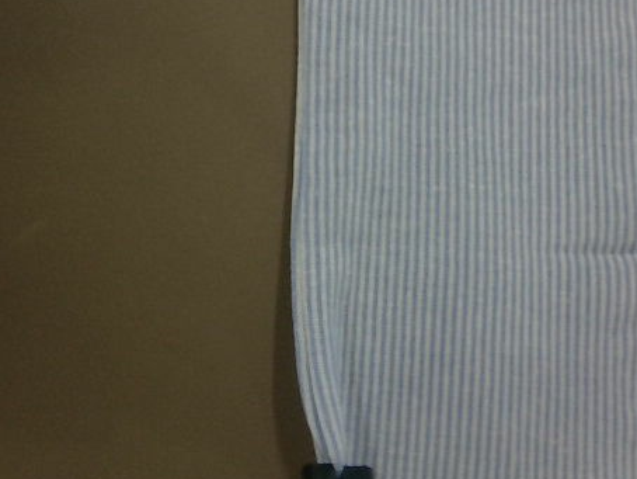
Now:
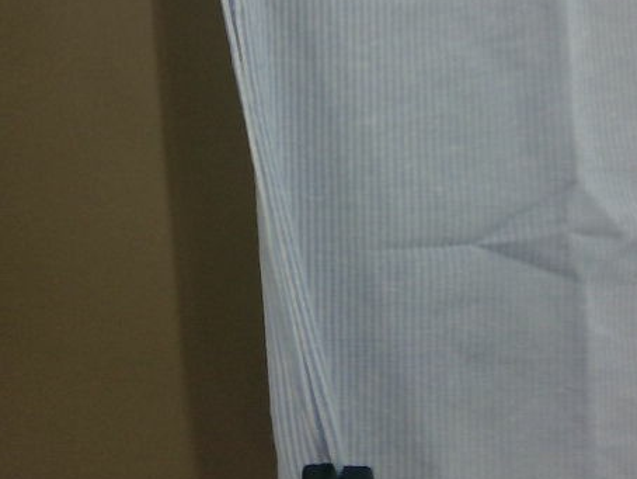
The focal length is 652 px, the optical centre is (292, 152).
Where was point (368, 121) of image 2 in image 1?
[536, 103]
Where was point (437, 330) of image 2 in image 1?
[615, 352]
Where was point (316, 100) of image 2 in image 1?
[477, 76]
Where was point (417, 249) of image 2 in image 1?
[593, 254]
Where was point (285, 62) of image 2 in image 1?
[442, 31]
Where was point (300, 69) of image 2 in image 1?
[460, 40]
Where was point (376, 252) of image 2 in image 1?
[544, 255]
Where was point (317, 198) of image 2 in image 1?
[477, 188]
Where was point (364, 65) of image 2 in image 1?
[532, 38]
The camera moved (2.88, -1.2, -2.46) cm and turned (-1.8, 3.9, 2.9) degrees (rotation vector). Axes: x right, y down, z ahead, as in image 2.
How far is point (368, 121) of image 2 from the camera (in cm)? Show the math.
Same point in image 1: (536, 103)
Lens distortion: small
With the camera's turn undone = (536, 103) rotated by (1.8, -3.9, -2.9) degrees = (484, 73)
Shift in x = 484 - 368 = 116 px
Pixels from centre = 484 - 292 = 192 px
Depth = (focal length * move right - pixels from centre * move ahead) / shift = (652 * 2.88 - 192 * (-2.46)) / 116 = (1877.76 - (-472.32)) / 116 = 2350.08 / 116 = 20.3 cm
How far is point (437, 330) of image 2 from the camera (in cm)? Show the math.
Same point in image 1: (615, 352)
Lens distortion: small
With the camera's turn undone = (615, 352) rotated by (1.8, -3.9, -2.9) degrees = (568, 309)
Shift in x = 568 - 437 = 131 px
Pixels from centre = 568 - 292 = 276 px
Depth = (focal length * move right - pixels from centre * move ahead) / shift = (652 * 2.88 - 276 * (-2.46)) / 131 = (1877.76 - (-678.96)) / 131 = 2556.72 / 131 = 19.5 cm
